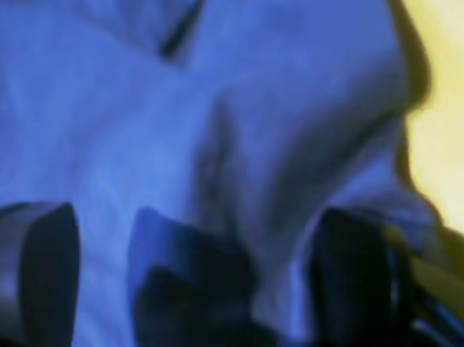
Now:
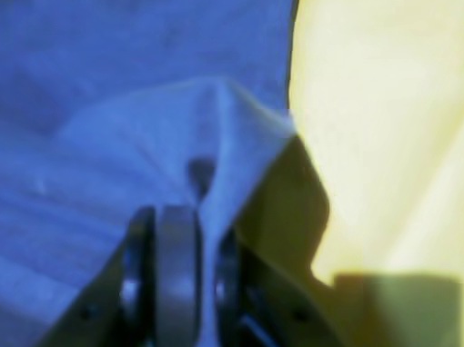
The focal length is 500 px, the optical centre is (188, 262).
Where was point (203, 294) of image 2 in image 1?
moved
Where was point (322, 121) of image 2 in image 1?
out of view
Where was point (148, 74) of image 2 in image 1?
[187, 165]
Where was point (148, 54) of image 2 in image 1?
[183, 138]
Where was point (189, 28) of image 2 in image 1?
[228, 85]
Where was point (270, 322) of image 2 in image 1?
on the gripper
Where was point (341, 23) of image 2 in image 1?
out of view
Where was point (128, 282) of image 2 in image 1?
on the gripper
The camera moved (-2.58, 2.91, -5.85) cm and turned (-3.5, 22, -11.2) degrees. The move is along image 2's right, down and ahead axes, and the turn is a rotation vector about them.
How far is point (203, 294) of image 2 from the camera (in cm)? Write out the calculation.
In image 1: it moved, so can't triangulate
Depth by eye ~ 9.7 cm
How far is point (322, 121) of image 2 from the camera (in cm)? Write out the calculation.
In image 1: out of view, so can't triangulate
Depth by eye ~ 17.8 cm
